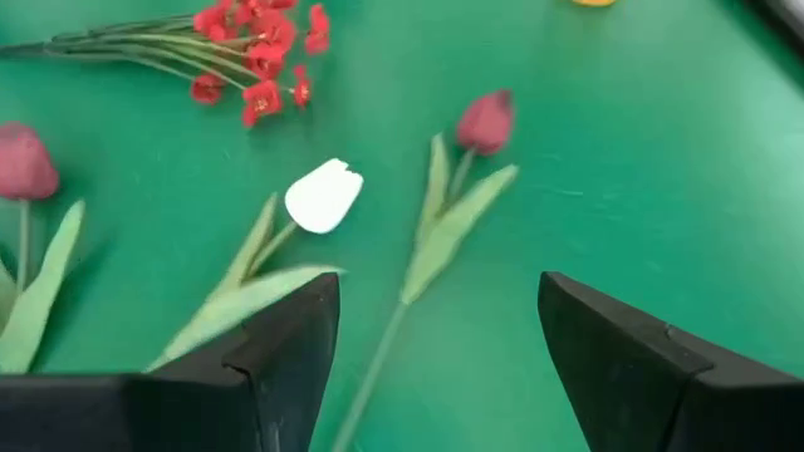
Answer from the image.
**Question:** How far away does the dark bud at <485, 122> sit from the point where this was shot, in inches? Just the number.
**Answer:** 10.7

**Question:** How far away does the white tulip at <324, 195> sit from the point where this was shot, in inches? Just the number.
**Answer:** 9.8

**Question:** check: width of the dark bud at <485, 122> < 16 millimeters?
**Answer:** no

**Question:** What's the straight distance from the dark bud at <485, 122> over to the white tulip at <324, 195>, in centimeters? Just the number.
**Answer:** 11.6

